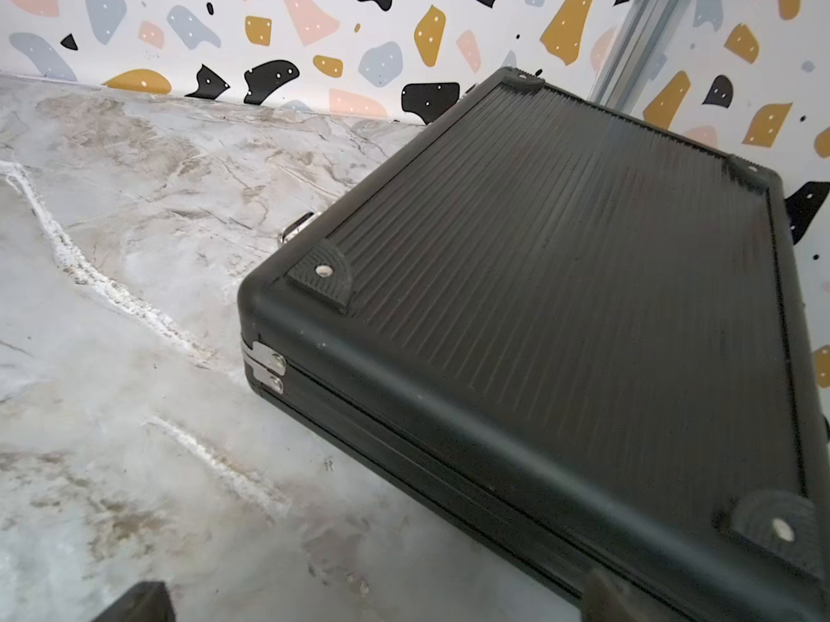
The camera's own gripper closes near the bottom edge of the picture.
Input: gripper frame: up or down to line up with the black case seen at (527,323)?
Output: up
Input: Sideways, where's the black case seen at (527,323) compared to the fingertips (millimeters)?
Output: right by 53
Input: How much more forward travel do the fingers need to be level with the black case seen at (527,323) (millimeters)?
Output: 84
